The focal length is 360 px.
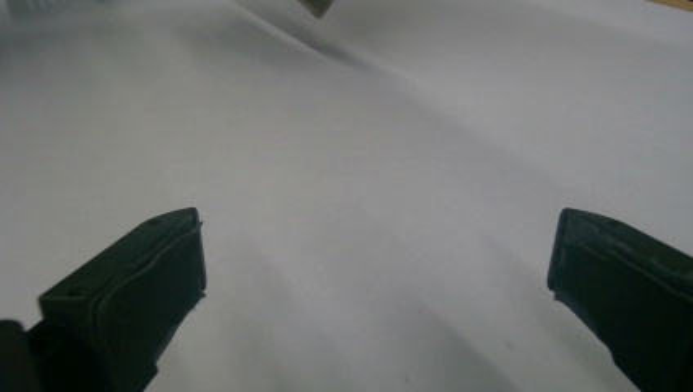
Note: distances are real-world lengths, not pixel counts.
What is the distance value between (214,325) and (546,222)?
0.136 meters

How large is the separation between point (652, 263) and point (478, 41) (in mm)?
242

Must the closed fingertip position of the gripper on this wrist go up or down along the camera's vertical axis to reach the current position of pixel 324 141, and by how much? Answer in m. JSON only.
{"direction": "up", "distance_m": 0.035}

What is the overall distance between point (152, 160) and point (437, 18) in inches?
9.65

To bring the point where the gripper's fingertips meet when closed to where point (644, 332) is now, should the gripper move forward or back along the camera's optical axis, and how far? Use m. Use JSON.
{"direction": "back", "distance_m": 0.048}

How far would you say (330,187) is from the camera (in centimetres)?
16.5

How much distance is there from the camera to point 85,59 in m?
0.251

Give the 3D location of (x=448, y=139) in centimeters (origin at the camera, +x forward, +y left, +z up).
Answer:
(18.7, -5.4, 3.0)

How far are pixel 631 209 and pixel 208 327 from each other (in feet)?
0.582

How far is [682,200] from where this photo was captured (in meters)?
0.155

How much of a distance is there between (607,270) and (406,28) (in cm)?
25.6

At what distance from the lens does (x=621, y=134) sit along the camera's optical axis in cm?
18.8

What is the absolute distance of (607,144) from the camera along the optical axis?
0.598 ft

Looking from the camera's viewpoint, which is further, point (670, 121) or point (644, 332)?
point (670, 121)

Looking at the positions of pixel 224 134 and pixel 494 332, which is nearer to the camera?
pixel 494 332

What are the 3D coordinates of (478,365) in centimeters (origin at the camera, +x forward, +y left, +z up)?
(11.1, -4.1, -5.3)

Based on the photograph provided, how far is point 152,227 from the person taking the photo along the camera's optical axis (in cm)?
7.4

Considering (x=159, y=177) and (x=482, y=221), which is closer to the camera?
(x=482, y=221)

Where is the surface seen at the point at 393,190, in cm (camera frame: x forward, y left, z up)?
(16.3, -2.2, 0.2)

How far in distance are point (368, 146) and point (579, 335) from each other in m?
0.118

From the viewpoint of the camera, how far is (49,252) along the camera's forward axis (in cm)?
14.1

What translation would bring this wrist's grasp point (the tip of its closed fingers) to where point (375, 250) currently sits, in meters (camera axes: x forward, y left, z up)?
(0.029, -0.003, -0.015)

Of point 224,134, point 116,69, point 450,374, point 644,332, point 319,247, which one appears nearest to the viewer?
point 644,332

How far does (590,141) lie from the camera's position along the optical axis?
18.5cm

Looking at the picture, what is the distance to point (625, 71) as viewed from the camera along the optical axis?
9.18 inches

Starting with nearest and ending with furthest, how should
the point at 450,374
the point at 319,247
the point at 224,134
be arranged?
the point at 450,374 < the point at 319,247 < the point at 224,134

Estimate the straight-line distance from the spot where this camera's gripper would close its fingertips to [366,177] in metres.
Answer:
0.059
